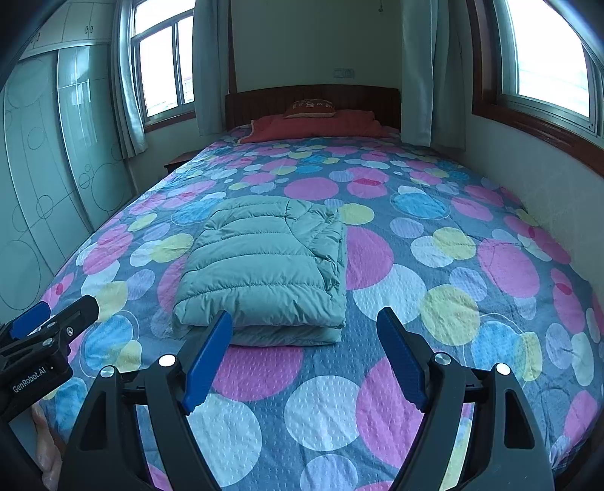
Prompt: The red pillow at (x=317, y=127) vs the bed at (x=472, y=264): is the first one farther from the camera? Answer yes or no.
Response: yes

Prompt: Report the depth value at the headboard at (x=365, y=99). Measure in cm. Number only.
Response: 153.2

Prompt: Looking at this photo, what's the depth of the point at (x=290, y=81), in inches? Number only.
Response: 60.9

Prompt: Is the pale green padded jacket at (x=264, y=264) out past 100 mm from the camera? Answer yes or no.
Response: yes

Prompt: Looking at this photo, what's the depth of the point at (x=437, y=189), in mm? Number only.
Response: 611

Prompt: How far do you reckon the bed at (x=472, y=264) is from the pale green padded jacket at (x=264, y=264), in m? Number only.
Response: 0.369

